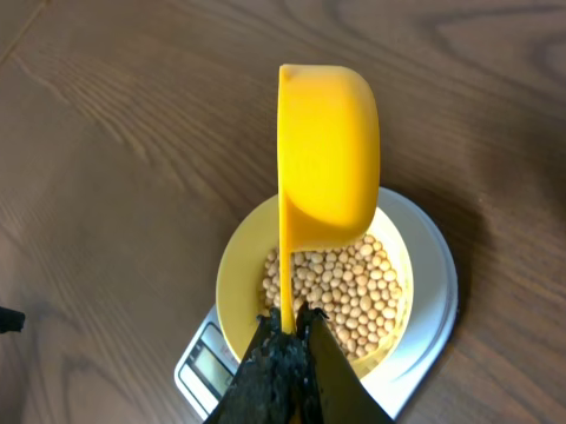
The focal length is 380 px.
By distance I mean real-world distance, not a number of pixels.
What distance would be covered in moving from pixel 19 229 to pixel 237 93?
1.139ft

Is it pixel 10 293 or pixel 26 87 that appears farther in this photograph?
pixel 26 87

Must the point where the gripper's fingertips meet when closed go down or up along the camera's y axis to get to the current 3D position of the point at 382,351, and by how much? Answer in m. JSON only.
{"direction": "down", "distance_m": 0.041}

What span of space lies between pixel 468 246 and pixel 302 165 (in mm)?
211

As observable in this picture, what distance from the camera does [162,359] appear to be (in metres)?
0.34

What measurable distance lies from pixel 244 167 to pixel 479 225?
8.28 inches

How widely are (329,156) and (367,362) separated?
15.5 centimetres

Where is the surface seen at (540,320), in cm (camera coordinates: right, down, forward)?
(15.8, 6.7, 23.3)

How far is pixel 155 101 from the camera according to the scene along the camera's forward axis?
0.47 metres

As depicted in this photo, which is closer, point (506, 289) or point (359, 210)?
point (359, 210)

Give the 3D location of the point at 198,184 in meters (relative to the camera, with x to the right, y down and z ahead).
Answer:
(-0.086, -0.028, 0.390)

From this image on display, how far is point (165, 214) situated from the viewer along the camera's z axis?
1.298 feet

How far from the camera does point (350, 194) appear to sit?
99 millimetres

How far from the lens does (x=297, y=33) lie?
1.320 ft

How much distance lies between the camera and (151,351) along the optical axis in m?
0.35

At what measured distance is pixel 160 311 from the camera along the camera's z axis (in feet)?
1.18

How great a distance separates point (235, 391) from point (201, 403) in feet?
0.85

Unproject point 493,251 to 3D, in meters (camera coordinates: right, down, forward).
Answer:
(0.142, 0.027, 0.257)

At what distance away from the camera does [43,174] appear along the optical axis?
518mm

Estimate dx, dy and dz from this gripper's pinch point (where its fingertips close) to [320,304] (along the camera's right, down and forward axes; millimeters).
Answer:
(24, 24, 146)

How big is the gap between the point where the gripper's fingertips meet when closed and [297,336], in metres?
0.01

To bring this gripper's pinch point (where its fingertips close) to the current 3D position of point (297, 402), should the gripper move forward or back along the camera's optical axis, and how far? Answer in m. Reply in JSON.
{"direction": "back", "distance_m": 0.032}

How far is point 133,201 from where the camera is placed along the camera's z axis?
16.65 inches

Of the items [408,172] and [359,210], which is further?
[408,172]

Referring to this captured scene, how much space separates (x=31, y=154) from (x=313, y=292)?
50.8 centimetres

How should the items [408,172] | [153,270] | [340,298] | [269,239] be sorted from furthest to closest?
[153,270]
[408,172]
[269,239]
[340,298]

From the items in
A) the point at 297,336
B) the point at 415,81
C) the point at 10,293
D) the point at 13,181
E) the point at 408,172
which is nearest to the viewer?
the point at 297,336
